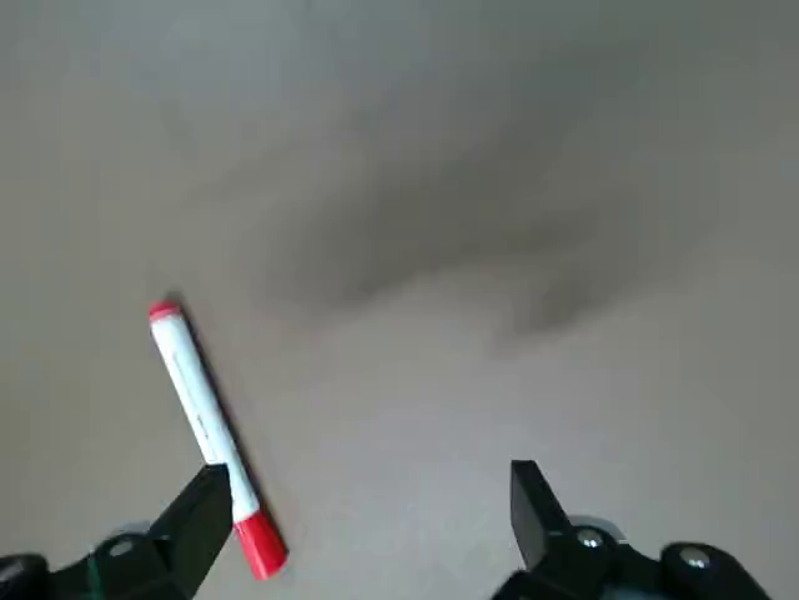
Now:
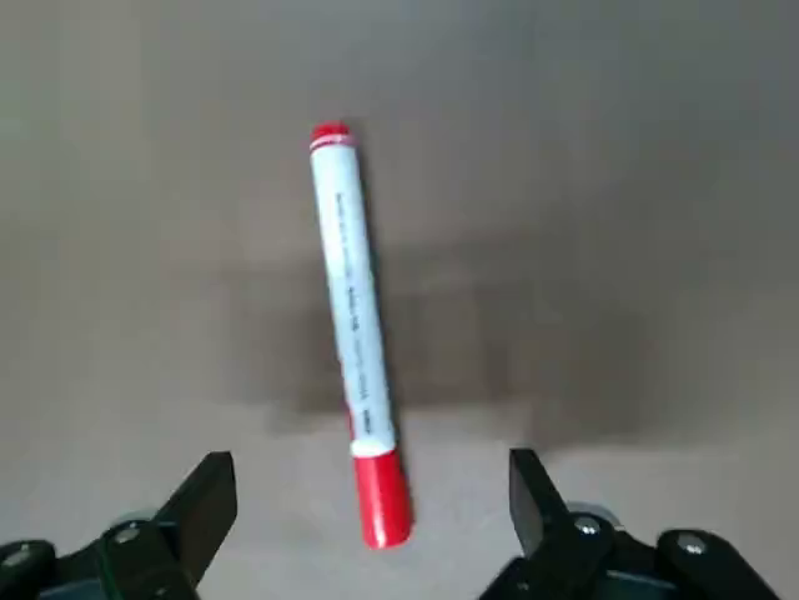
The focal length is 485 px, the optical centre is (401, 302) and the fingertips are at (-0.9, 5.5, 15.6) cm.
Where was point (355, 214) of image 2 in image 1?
[191, 361]
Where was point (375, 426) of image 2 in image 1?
[238, 494]
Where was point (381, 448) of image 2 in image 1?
[249, 509]
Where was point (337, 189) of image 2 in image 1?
[173, 349]
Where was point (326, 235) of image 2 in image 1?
[174, 382]
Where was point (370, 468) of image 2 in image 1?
[244, 525]
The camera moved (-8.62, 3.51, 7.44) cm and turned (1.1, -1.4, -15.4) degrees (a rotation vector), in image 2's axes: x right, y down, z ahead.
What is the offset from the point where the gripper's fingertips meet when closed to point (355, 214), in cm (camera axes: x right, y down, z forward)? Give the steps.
In image 1: (191, 361)
Lens distortion: small
Without the rotation = (191, 361) rotated by (-1.1, 1.4, 15.4) degrees = (195, 314)
Parallax in x = 195 − 355 = -160 px
Pixels from centre = 195 − 401 = -206 px
Depth = (focal length × move right − pixels from centre × move ahead) / parallax = (485 × (-8.62) − (-206) × 7.44) / (-160) = (-4180.7 − (-1532.64)) / (-160) = -2648.06 / (-160) = 16.6 cm
Right of the camera = (x − centre x) × depth / focal length = (355 − 401) × 16.6 / 485 = -1.6 cm
Down from the camera = (y − centre y) × depth / focal length = (214 − 302) × 16.6 / 485 = -3.0 cm
Offset = (right, down, depth) − fingertips = (-1.6, -3.0, 16.6) − (-0.9, 5.5, 15.6) = (-0.7, -8.5, 1.0) cm
Between the fingers? no
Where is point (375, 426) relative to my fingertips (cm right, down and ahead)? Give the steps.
In image 1: (238, 494)
Lens distortion: small
Without the rotation = (238, 494) rotated by (-1.1, 1.4, 15.4) degrees = (204, 454)
Parallax in x = 204 − 375 = -171 px
Pixels from centre = 204 − 401 = -197 px
Depth = (focal length × move right − pixels from centre × move ahead) / parallax = (485 × (-8.62) − (-197) × 7.44) / (-171) = (-4180.7 − (-1465.68)) / (-171) = -2715.02 / (-171) = 15.9 cm
Right of the camera = (x − centre x) × depth / focal length = (375 − 401) × 15.9 / 485 = -0.9 cm
Down from the camera = (y − centre y) × depth / focal length = (426 − 302) × 15.9 / 485 = 4.1 cm
Offset = (right, down, depth) − fingertips = (-0.9, 4.1, 15.9) − (-0.9, 5.5, 15.6) = (0.0, -1.4, 0.3) cm
Between the fingers? maybe
